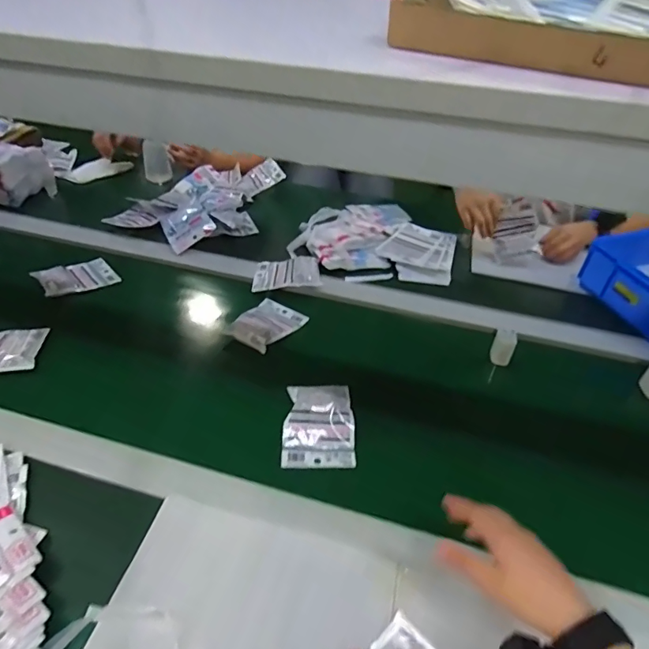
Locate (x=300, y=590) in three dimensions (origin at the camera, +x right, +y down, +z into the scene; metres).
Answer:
(-0.025, 0.276, 0.473)

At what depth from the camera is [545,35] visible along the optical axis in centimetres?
25.4

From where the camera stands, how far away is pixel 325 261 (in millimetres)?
910

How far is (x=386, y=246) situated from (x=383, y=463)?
1.599ft

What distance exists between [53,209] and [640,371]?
126.9cm

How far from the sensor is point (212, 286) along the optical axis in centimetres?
86.8

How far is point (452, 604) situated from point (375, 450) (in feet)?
0.67

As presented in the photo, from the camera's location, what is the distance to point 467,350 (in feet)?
2.59

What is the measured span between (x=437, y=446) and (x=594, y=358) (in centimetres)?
33.9

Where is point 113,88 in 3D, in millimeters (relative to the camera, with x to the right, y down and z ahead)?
(-539, -601, 1164)

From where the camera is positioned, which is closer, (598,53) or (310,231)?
(598,53)

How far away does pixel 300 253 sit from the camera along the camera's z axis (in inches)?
37.44

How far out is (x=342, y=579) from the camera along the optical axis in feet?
1.58

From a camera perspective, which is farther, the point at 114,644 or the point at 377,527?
the point at 377,527

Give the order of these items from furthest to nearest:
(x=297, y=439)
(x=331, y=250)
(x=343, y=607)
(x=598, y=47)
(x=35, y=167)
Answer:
(x=35, y=167)
(x=331, y=250)
(x=297, y=439)
(x=343, y=607)
(x=598, y=47)

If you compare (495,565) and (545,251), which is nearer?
(495,565)

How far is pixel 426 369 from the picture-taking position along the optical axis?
80.8 centimetres

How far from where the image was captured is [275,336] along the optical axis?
0.75 m

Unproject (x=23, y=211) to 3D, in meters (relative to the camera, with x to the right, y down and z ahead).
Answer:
(-0.711, -0.266, 1.077)

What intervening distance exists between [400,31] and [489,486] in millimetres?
707

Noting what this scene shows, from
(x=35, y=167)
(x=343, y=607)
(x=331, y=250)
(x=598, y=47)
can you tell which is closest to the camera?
(x=598, y=47)

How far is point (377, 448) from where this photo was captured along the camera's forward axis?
2.030ft

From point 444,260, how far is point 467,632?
663 mm
